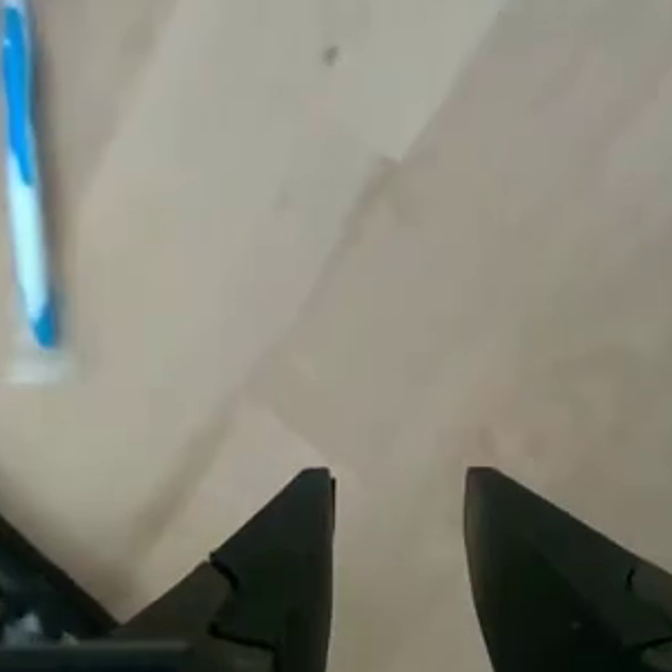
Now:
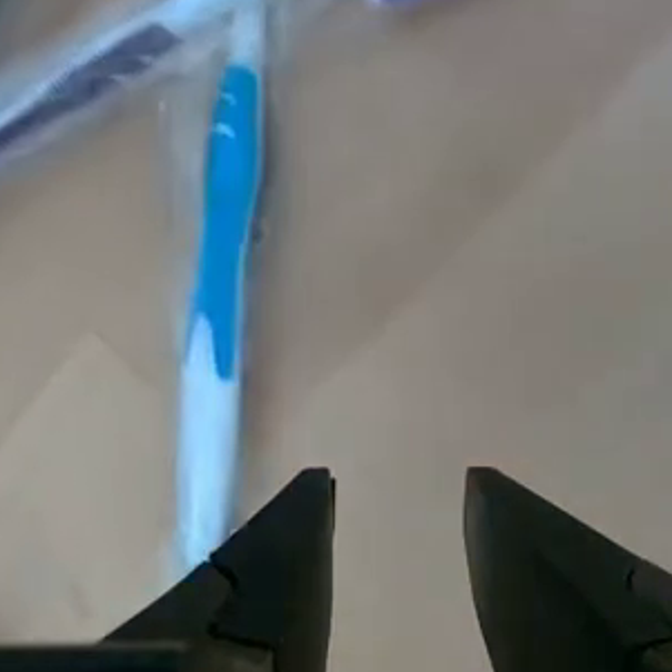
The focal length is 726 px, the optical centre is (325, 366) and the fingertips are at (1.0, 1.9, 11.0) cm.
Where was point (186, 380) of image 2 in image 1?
[11, 199]
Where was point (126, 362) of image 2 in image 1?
out of view
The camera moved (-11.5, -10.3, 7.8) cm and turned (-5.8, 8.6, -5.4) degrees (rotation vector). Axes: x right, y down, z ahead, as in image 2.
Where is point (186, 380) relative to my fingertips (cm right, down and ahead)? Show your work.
In image 1: (11, 199)
Lens distortion: small
Corrected for the turn = (11, 199) rotated by (5.8, -8.6, 5.4) degrees = (-118, 64)
Shift in y = 64 - 380 = -316 px
Pixels from centre = 64 - 366 = -302 px
Depth = (focal length × move down - pixels from centre × move ahead) / shift = (726 × (-10.3) - (-302) × 7.8) / (-316) = (-7477.8 - (-2355.6)) / (-316) = -5122.2 / (-316) = 16.2 cm
Right of the camera = (x - centre x) × depth / focal length = (186 - 325) × 16.2 / 726 = -3.1 cm
Down from the camera = (y - centre y) × depth / focal length = (380 - 366) × 16.2 / 726 = 0.3 cm
Offset = (right, down, depth) - fingertips = (-3.1, 0.3, 16.2) - (1.0, 1.9, 11.0) = (-4.1, -1.6, 5.2) cm
Between the fingers? no
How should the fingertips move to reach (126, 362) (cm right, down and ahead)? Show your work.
In image 1: out of view, so can't triangulate
Depth by eye ≈ 16.5 cm
Right of the camera = (x - centre x) × depth / focal length = (126 - 325) × 16.5 / 726 = -4.5 cm
Down from the camera = (y - centre y) × depth / focal length = (362 - 366) × 16.5 / 726 = -0.1 cm
Offset = (right, down, depth) - fingertips = (-4.5, -0.1, 16.5) - (1.0, 1.9, 11.0) = (-5.5, -2.0, 5.5) cm
Between the fingers? no
